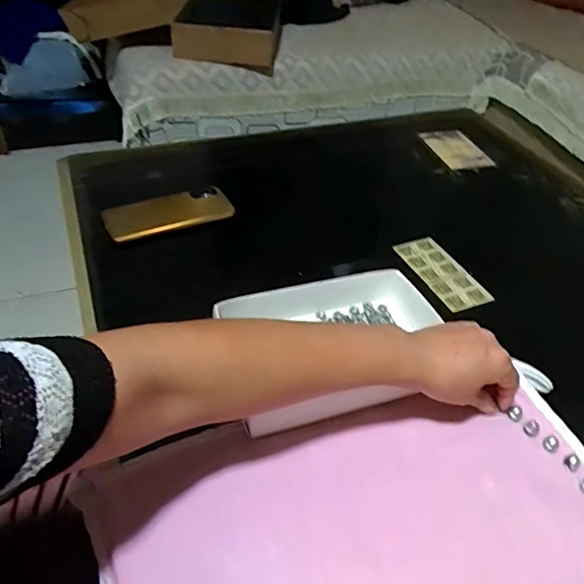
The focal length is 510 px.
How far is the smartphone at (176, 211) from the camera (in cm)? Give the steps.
Opposite edges: (104, 229), (229, 200)
Physical span across the view ≈ 15.9 cm
Span in the image = √((229 - 104)² + (229 - 200)²) = 128 px
Depth = focal length × physical span / span in the image = 510 × 15.9 / 128 = 63.4 cm
